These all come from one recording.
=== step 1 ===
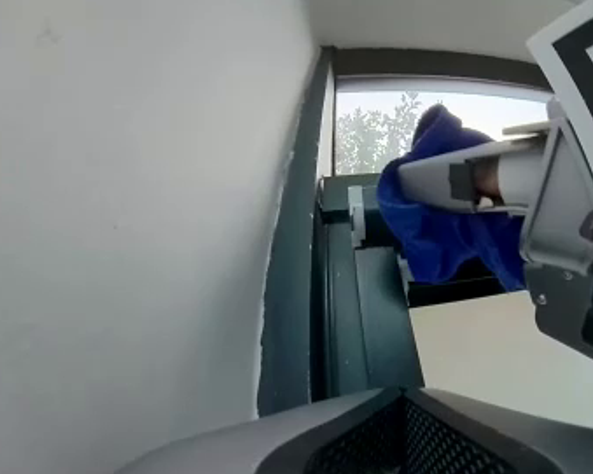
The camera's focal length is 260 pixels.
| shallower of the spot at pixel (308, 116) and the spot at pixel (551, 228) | spot at pixel (551, 228) |
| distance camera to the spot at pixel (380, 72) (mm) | 806 |
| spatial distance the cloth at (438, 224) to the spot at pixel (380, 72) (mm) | 879 |
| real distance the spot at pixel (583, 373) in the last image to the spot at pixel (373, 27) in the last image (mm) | 1055 |
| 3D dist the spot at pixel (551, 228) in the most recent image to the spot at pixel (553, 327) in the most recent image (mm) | 55 |
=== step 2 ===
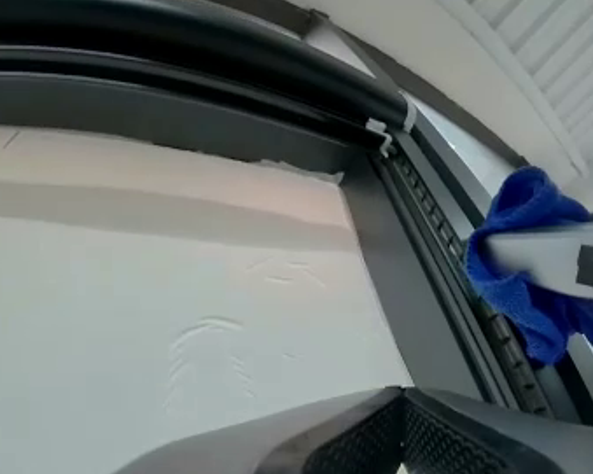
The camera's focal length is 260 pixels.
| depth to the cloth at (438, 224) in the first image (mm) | 145 |
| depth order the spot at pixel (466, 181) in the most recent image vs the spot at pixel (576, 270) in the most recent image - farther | spot at pixel (466, 181) in the most recent image |
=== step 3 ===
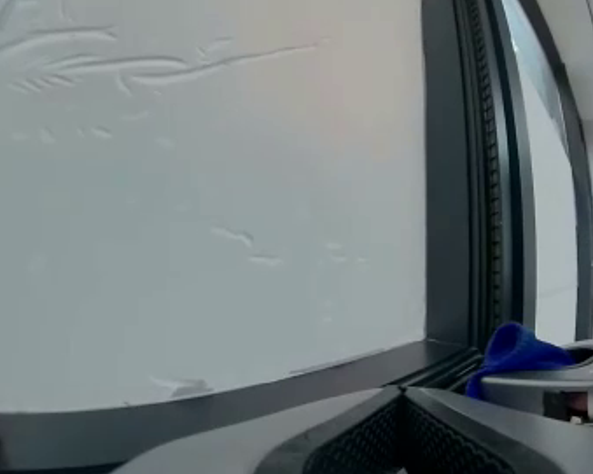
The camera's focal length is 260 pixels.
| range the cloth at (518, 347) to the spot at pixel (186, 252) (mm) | 225 |
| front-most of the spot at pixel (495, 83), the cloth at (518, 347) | cloth at (518, 347) |
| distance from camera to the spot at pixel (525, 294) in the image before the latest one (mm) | 94 |
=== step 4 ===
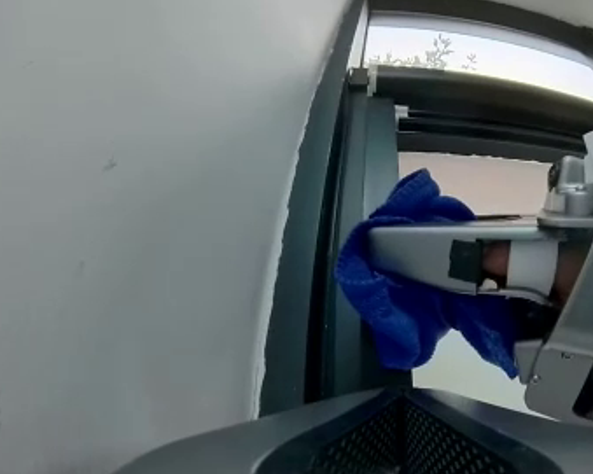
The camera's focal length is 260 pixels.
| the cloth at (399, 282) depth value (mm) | 136 |
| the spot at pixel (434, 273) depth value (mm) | 112 |
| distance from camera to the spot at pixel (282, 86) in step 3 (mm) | 203 |
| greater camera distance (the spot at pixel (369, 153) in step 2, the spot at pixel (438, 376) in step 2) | spot at pixel (369, 153) in step 2 |
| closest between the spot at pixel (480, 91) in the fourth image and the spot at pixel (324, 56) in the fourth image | spot at pixel (480, 91) in the fourth image |
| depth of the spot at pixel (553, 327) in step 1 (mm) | 78 |
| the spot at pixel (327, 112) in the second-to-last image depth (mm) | 222 |
